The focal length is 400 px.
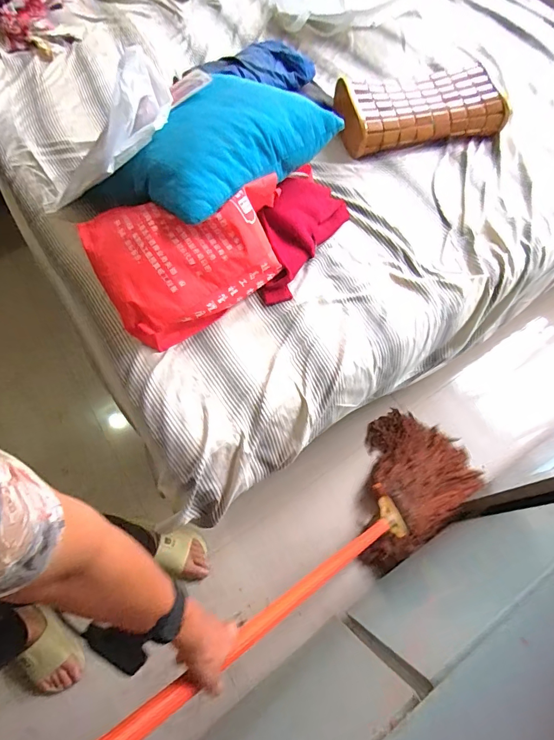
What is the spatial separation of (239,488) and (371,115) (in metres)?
0.876

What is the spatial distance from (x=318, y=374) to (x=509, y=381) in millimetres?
1834

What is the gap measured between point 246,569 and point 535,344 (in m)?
1.819

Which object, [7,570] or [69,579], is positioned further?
[69,579]

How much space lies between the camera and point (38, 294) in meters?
1.473

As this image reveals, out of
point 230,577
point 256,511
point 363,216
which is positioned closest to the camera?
point 363,216

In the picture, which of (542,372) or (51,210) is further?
(542,372)

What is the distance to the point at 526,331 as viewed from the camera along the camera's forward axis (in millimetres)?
2039

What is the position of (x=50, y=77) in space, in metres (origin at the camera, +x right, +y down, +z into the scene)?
(-0.628, -0.809, 1.107)

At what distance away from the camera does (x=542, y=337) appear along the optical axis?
2011 millimetres

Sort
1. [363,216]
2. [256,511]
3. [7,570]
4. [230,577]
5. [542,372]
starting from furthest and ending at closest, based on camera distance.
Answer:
[542,372] → [256,511] → [230,577] → [363,216] → [7,570]

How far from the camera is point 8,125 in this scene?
1.030 m

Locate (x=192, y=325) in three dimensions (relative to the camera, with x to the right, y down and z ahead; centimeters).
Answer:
(-16.1, -8.4, 75.9)

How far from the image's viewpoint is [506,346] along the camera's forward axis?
2090mm

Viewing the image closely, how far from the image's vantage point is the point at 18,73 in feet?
3.590

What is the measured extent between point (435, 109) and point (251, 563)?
4.001ft

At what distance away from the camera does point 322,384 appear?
0.714 meters

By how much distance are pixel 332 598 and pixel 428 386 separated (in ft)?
2.167

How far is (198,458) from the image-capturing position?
64.9 cm

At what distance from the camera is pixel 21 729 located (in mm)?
900

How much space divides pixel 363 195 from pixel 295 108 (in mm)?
242

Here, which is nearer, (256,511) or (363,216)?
(363,216)

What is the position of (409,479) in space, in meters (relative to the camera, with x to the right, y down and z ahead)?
(0.365, 0.301, 1.105)
